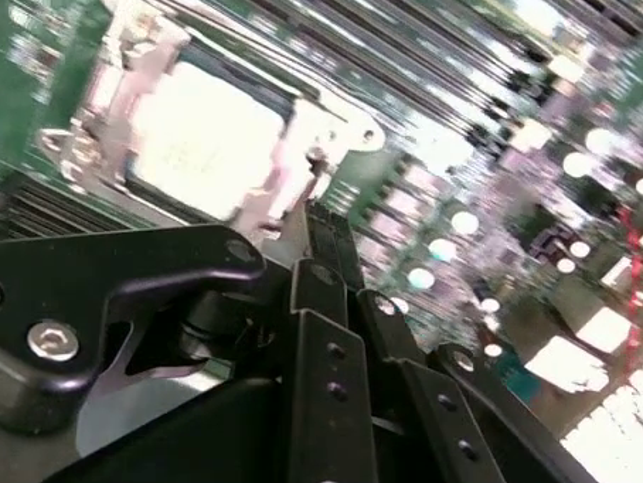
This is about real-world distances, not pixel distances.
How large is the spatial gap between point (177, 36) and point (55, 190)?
72 millimetres

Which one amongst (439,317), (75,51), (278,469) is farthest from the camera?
(439,317)

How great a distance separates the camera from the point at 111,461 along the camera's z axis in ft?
0.20

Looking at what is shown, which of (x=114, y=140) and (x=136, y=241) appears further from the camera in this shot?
(x=114, y=140)

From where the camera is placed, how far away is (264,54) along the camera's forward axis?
179 mm

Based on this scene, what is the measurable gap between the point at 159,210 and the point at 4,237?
0.194 ft

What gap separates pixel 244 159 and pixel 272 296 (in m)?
0.08

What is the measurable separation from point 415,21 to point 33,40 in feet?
0.40

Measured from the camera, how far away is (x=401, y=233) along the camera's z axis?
0.21 meters

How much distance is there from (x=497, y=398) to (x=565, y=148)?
0.12 m

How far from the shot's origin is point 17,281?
2.95 inches

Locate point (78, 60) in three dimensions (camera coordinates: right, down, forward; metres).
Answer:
(-0.079, -0.059, 0.178)

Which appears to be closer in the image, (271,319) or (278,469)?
(278,469)

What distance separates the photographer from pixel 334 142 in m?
0.19

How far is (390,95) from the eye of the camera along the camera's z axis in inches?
7.44

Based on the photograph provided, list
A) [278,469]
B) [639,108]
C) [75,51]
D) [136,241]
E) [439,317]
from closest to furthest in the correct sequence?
[278,469] < [136,241] < [75,51] < [639,108] < [439,317]

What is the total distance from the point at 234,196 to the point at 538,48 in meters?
0.11

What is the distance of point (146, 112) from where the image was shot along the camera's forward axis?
0.589 feet

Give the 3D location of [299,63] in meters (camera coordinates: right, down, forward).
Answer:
(-0.007, -0.057, 0.182)

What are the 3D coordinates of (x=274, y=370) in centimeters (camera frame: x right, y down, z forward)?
(-0.8, 2.2, 9.4)

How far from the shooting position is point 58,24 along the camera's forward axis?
0.17 metres

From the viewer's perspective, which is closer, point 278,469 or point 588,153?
point 278,469

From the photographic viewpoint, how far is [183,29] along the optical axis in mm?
172
